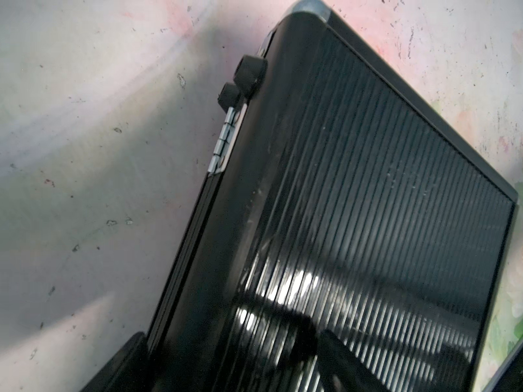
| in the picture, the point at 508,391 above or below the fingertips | below |
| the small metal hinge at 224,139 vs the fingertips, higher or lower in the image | higher |
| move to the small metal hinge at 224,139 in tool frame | left by 1 centimeter, then up by 7 centimeters, then forward by 4 centimeters |
